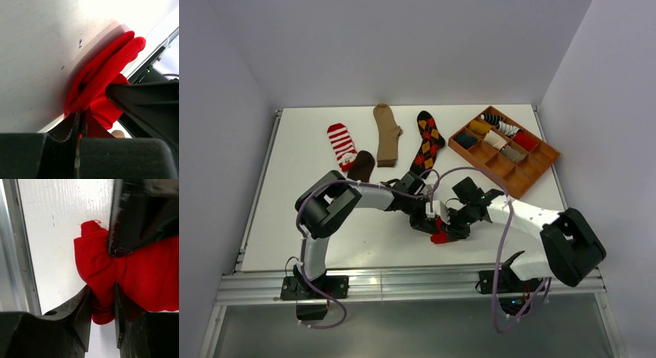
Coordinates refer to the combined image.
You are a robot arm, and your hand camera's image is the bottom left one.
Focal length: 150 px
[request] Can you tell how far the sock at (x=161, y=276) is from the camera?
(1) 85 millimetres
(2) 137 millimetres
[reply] 2
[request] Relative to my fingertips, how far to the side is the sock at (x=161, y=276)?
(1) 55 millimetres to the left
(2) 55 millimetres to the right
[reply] 2
